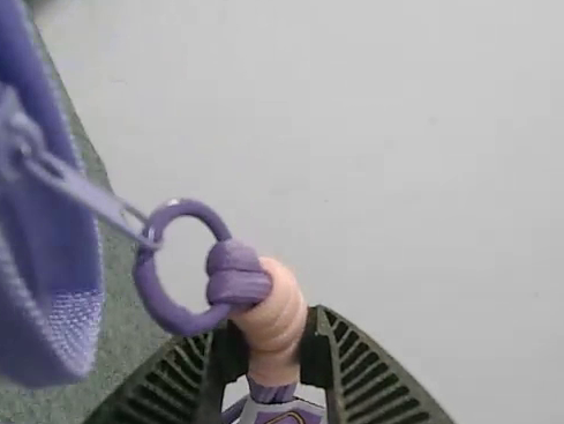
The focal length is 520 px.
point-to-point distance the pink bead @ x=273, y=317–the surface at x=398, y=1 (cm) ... 40.2
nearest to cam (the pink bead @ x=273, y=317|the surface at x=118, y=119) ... pink bead @ x=273, y=317
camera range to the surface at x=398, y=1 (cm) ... 44.4
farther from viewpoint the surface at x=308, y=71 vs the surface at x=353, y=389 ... surface at x=308, y=71
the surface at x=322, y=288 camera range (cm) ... 47.4
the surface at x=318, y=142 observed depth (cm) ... 46.5
